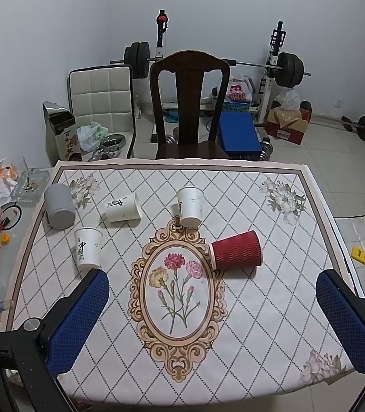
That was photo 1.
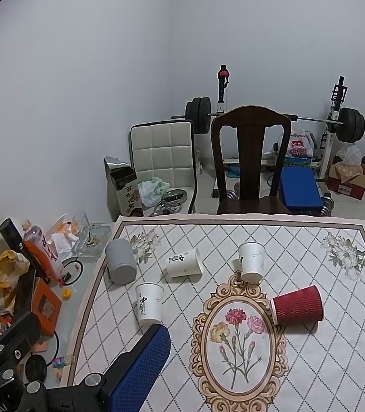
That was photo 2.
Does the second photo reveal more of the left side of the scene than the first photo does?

Yes

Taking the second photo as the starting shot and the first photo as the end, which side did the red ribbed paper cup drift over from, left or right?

Right

